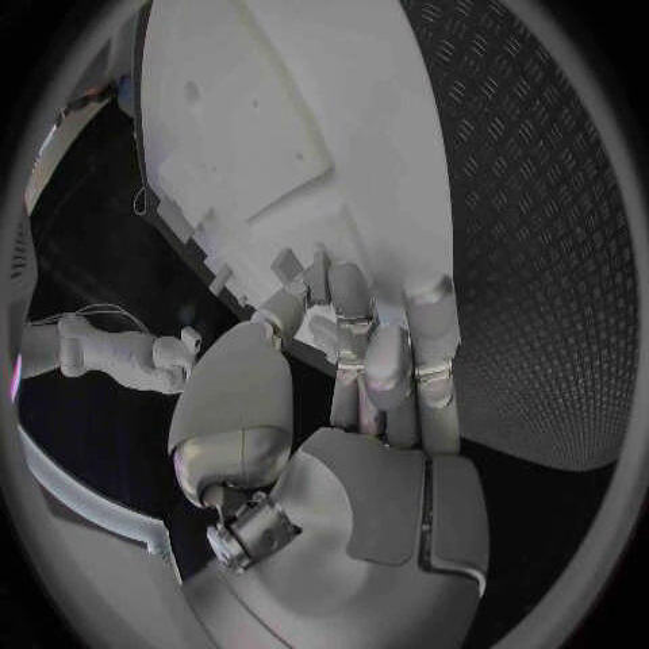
Prompt: Is the distance from the camera to the spot at (x=473, y=372) smaller than the distance from the camera to the spot at (x=244, y=246)? Return a boolean.
Response: true

Prompt: camera to the spot at (x=480, y=380) distance pls
(Unit: centimeters)
Response: 14.4 cm

Prompt: What distance separates the spot at (x=394, y=154) from the camera? (Unit: centimeters)
Response: 6.3 cm

Prompt: Who's closer to the camera, the spot at (x=360, y=141) or the spot at (x=175, y=215)?
Response: the spot at (x=360, y=141)

